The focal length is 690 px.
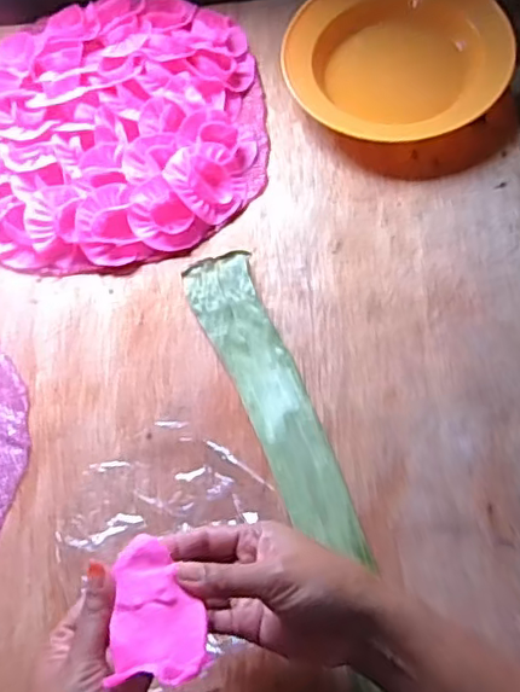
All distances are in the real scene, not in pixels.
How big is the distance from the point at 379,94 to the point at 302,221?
15.6 centimetres

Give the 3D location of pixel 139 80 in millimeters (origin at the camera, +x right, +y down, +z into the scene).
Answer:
(-118, -266, 689)

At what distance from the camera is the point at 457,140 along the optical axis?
64.2 cm

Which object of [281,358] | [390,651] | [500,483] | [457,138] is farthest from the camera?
[457,138]

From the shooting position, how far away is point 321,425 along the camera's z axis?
1.818 ft

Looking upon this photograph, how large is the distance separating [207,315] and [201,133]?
18.6cm

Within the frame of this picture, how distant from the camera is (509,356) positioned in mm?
550

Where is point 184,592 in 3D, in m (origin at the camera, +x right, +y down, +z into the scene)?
(-0.042, 0.142, 0.409)

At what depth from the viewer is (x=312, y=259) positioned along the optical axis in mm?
618

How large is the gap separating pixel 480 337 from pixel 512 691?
0.268 meters

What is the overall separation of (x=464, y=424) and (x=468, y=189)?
0.740ft

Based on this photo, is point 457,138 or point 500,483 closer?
point 500,483

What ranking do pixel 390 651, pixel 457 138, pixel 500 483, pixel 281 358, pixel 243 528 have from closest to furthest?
pixel 390 651 < pixel 243 528 < pixel 500 483 < pixel 281 358 < pixel 457 138

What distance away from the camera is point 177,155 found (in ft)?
2.131

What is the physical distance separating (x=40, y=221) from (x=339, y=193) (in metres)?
0.273

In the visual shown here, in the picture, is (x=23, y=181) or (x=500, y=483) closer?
(x=500, y=483)

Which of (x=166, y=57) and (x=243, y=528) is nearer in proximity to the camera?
(x=243, y=528)

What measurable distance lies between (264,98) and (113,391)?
33.4 cm

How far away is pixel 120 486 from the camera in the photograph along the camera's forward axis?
550mm

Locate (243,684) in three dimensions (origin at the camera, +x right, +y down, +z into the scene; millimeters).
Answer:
(-10, 230, 481)

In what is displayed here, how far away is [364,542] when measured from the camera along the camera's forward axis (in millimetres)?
512

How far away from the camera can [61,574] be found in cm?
52.5

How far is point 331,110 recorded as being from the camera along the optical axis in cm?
67.1
